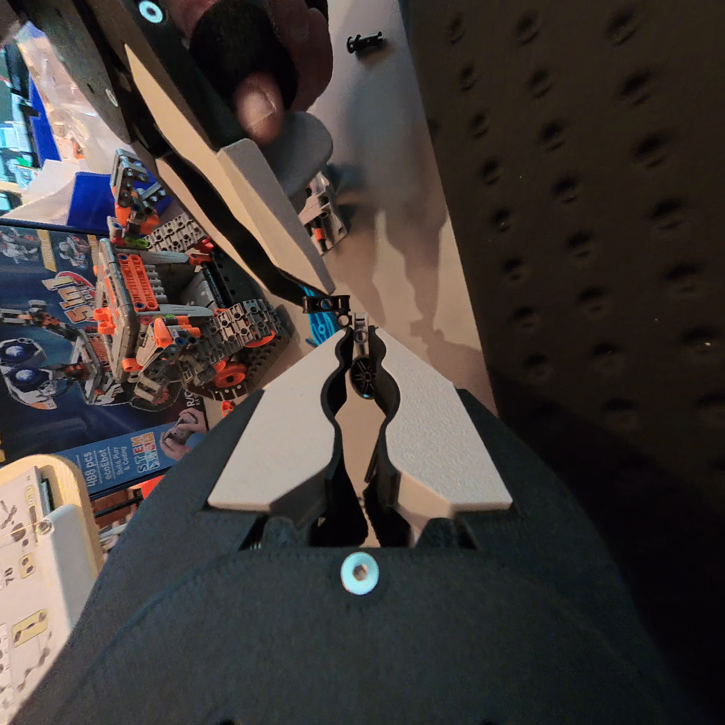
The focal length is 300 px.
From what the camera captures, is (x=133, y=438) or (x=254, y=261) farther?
(x=133, y=438)

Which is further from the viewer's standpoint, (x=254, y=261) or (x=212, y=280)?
(x=212, y=280)

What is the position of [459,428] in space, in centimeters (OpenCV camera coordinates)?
(2.6, 1.7, 8.1)

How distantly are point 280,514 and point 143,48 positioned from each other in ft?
0.461

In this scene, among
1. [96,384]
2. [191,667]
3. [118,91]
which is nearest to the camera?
[191,667]

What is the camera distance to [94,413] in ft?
1.190

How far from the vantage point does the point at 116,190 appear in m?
0.221

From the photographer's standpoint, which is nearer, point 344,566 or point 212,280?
point 344,566

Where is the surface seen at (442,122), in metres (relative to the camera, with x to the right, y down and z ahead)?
(0.038, -0.114, 0.145)

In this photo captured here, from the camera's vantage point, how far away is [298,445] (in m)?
0.076

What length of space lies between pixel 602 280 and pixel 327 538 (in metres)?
0.253

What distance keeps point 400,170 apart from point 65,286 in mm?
405

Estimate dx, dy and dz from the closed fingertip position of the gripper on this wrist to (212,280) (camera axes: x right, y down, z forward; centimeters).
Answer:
(-14.1, -6.1, 13.3)

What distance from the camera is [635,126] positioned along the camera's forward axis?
0.102m

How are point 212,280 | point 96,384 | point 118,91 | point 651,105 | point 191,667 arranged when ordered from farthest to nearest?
1. point 96,384
2. point 212,280
3. point 118,91
4. point 651,105
5. point 191,667

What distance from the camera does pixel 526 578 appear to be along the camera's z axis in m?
0.049

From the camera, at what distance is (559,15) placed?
4.35 inches

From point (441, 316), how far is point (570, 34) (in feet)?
0.388

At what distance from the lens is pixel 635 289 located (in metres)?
0.108

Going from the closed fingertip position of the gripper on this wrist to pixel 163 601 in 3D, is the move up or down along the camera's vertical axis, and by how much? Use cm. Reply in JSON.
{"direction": "down", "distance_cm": 5.2}

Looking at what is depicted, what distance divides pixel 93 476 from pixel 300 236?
0.416 m

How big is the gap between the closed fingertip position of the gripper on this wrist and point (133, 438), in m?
0.392

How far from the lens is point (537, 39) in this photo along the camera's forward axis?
115mm

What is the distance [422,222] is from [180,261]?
8.70 inches

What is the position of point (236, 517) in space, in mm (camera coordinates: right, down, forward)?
(-25, 31, 61)

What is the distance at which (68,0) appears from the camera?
0.096 m

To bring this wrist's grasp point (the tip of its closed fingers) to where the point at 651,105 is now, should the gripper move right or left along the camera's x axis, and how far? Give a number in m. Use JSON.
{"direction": "right", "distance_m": 0.094}
